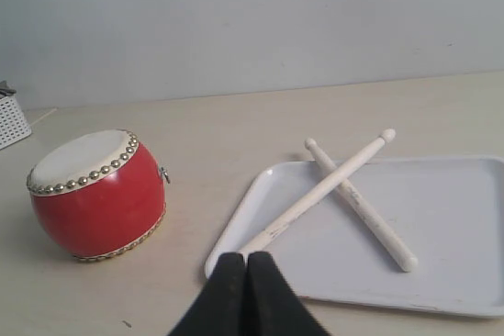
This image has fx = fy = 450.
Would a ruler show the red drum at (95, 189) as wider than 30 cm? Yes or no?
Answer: No.
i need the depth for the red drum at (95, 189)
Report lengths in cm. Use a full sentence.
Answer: The camera is separated from the red drum at (95, 189) by 43.9 cm.
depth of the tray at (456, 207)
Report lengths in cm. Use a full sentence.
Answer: From the viewpoint of this photo, the tray at (456, 207) is 40.8 cm away.
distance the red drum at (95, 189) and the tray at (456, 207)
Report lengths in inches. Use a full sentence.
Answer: The real-world distance between the red drum at (95, 189) and the tray at (456, 207) is approximately 13.2 in.
